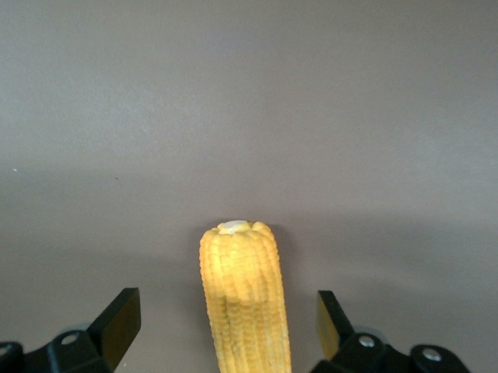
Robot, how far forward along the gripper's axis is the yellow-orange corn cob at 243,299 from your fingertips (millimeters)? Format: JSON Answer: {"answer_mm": 14}
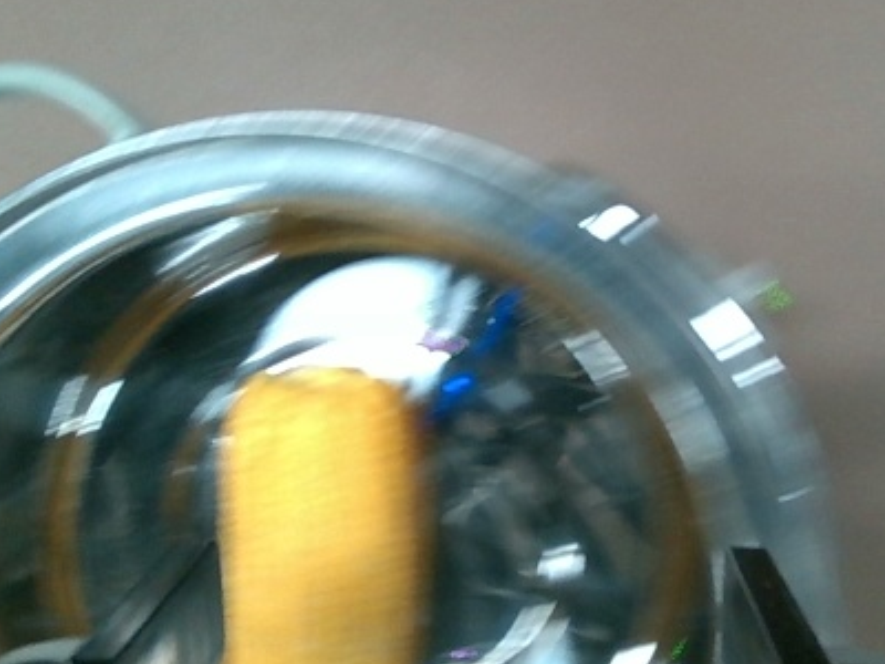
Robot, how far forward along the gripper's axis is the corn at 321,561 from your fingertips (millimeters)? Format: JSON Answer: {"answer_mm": 48}
